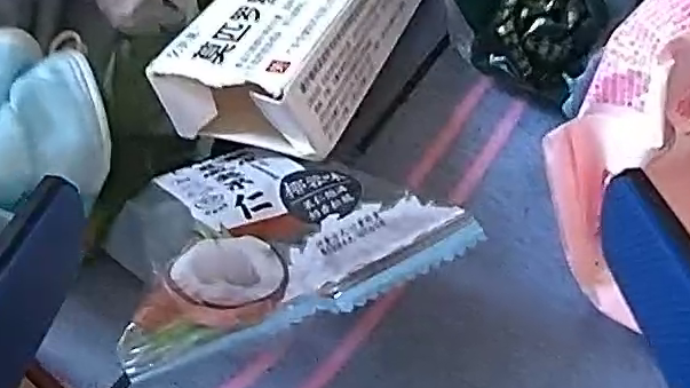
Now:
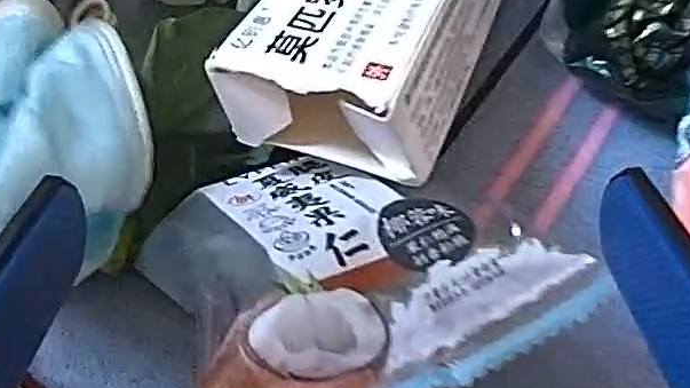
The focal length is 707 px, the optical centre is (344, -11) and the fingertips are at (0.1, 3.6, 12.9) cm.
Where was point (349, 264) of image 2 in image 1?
[254, 217]
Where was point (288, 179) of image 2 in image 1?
[221, 165]
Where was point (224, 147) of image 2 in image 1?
[174, 146]
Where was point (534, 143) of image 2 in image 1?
[450, 134]
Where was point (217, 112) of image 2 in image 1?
[164, 115]
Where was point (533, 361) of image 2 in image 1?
[413, 296]
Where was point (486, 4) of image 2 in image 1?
[395, 16]
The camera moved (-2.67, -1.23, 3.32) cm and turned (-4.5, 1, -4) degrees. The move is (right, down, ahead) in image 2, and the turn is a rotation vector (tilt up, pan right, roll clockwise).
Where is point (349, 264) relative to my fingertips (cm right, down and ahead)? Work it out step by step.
Same point in image 1: (254, 217)
Lens distortion: noticeable, but triangulation still works here
Corrected for the turn = (254, 217) rotated by (4.5, -1, 4) degrees = (230, 151)
Shift in x = 230 − 349 = -119 px
Pixels from centre = 230 − 344 = -114 px
Depth = (focal length × move right − pixels from centre × move ahead) ÷ shift = (707 × (-2.67) − (-114) × 3.32) ÷ (-119) = (-1887.69 − (-378.48)) ÷ (-119) = -1509.21 ÷ (-119) = 12.7 cm
Right of the camera ≈ 0.1 cm
Down from the camera ≈ 5.2 cm
Offset = (right, down, depth) − fingertips = (0.1, 5.2, 12.7) − (0.1, 3.6, 12.9) = (0.0, 1.6, -0.2) cm
Between the fingers? maybe
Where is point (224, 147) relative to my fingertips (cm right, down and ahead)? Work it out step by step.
Same point in image 1: (174, 146)
Lens distortion: small
Corrected for the turn = (174, 146) rotated by (4.5, -1, 4) degrees = (155, 77)
Shift in y = 77 − 147 = -70 px
Pixels from centre = 77 − (-11) = 88 px
Depth = (focal length × move down − pixels from centre × move ahead) ÷ shift = (707 × (-1.23) − 88 × 3.32) ÷ (-70) = (-869.61 − 292.16) ÷ (-70) = -1161.77 ÷ (-70) = 16.6 cm
Right of the camera = (x − centre x) × depth ÷ focal length = (224 − 344) × 16.6 ÷ 707 = -2.8 cm
Down from the camera = (y − centre y) × depth ÷ focal length = (147 − (-11)) × 16.6 ÷ 707 = 3.7 cm
Offset = (right, down, depth) − fingertips = (-2.8, 3.7, 16.6) − (0.1, 3.6, 12.9) = (-2.9, 0.1, 3.7) cm
Between the fingers? no
